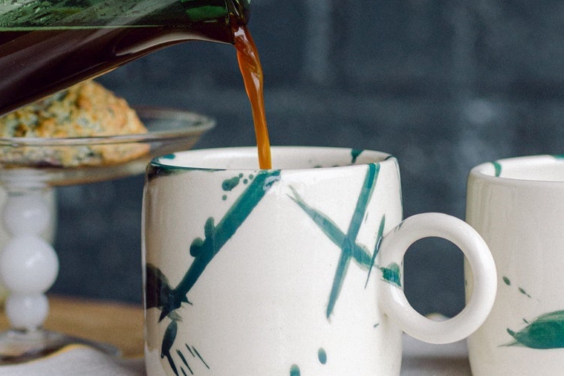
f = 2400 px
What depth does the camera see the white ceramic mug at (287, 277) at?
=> around 33.2 inches
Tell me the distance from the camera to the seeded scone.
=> around 37.5 inches
